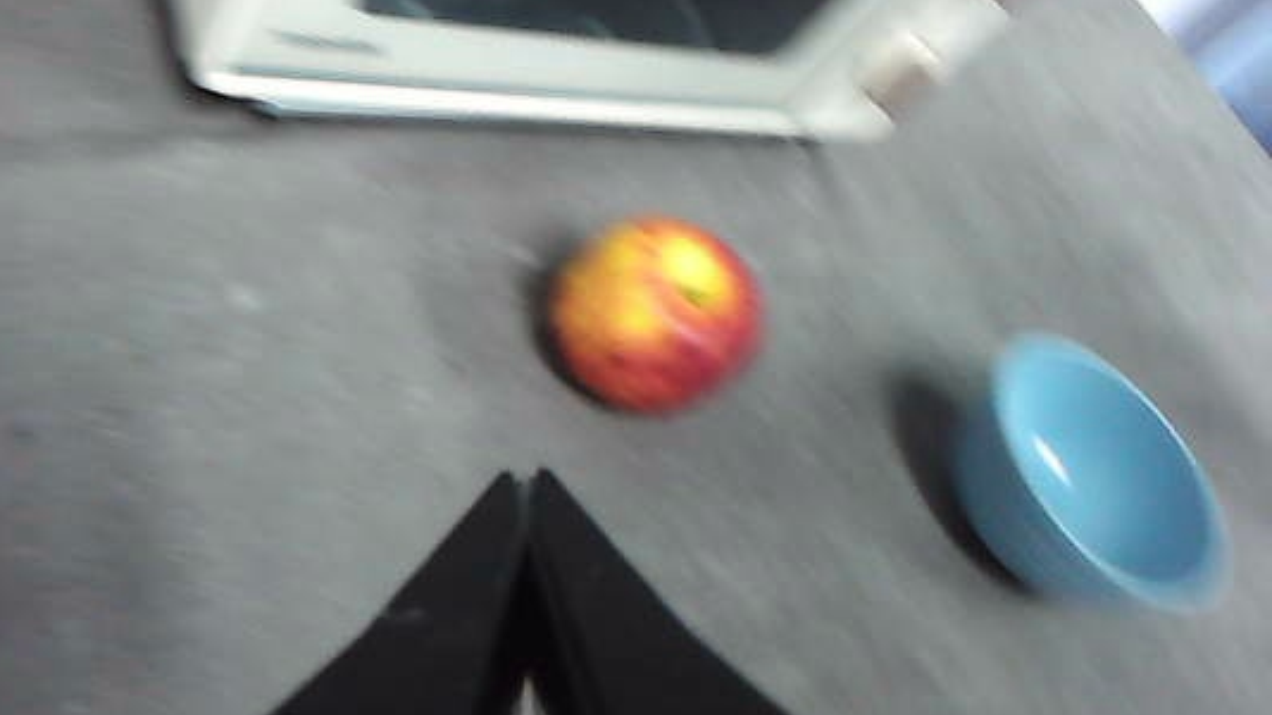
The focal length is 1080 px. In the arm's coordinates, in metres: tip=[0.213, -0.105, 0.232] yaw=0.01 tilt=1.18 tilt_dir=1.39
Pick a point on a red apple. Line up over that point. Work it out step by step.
Red apple: pixel (653, 315)
Going straight down, the gripper lands: below the image
Error right in the image ~ 0.118 m
Error up in the image ~ 0.190 m
Image right, in the arm's axes = (cos(yaw), sin(yaw)) = (cos(0.01), sin(0.01)) = (1.000, 0.010)
Image up, in the arm's axes = (-sin(yaw), cos(yaw)) = (-0.010, 1.000)
Move = error right * image right + error up * image up = 0.118 * (1.000, 0.010) + 0.190 * (-0.010, 1.000) = (0.116, 0.191) m
New position = tip + move = (0.213, -0.105) + (0.116, 0.191) = (0.329, 0.086) m
Length of the move = sqrt(0.116**2 + 0.191**2) = 0.223 m
Lined up to begin with (within 0.02 m)? 0.223 >= 0.02, so no
